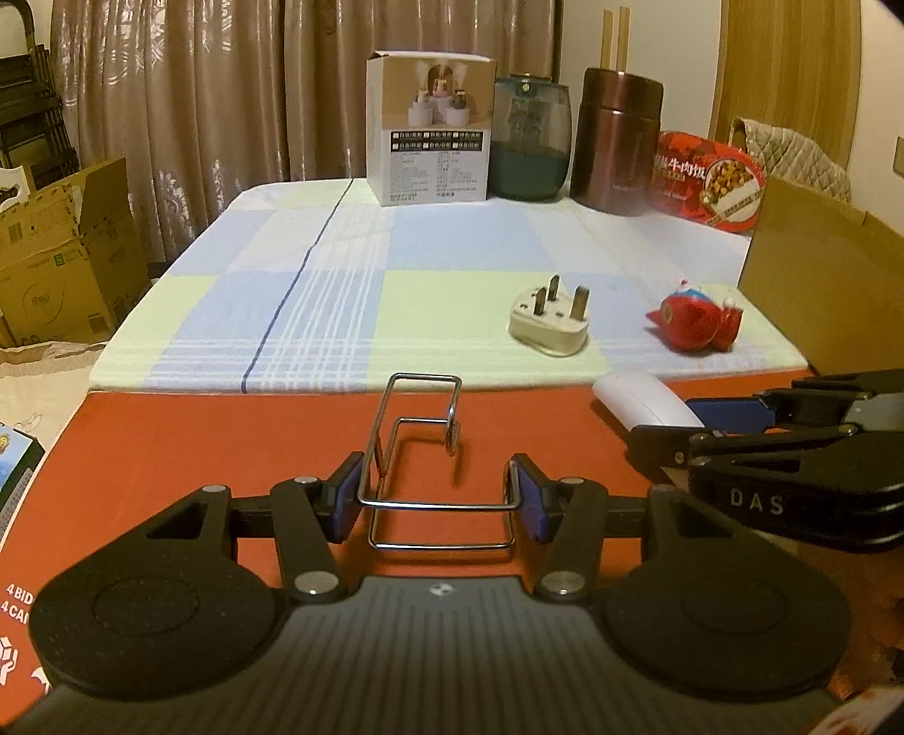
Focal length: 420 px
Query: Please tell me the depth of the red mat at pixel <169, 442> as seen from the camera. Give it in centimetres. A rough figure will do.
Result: 19
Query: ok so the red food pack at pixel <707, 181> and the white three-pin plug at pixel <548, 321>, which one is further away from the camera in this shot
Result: red food pack
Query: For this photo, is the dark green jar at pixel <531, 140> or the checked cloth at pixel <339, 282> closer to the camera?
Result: checked cloth
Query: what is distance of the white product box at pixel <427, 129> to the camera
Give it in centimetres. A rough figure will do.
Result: 42
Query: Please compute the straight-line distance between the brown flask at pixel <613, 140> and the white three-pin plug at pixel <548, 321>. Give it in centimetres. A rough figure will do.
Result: 35
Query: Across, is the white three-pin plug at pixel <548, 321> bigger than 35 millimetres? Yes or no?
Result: yes
